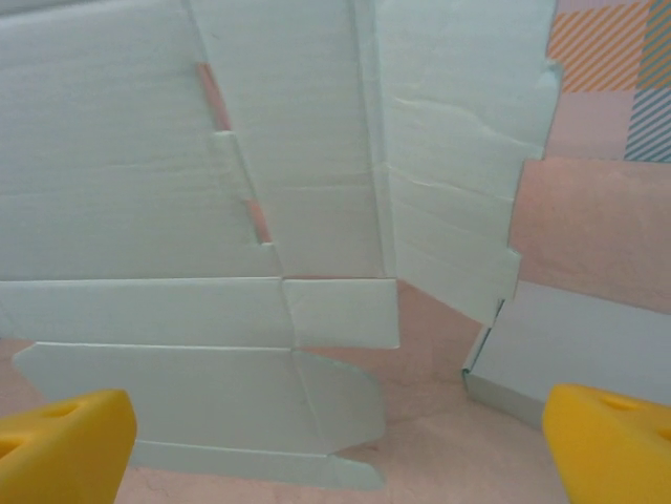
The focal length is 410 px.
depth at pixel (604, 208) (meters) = 0.438
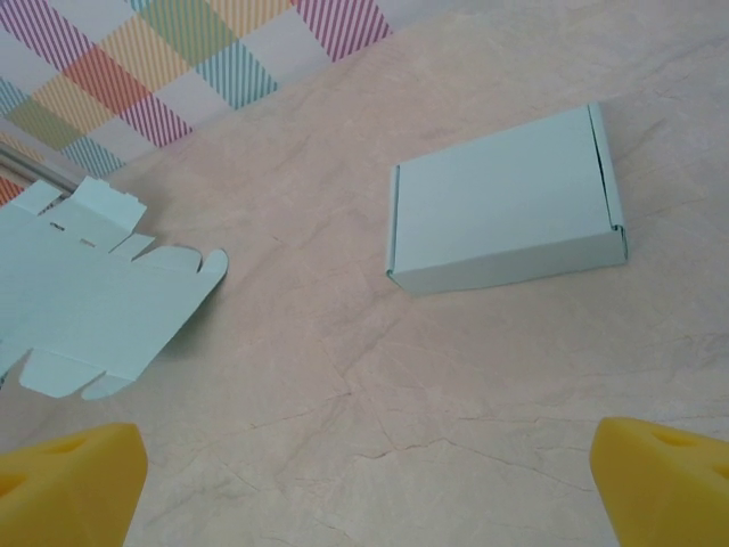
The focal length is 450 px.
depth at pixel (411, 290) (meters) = 0.344
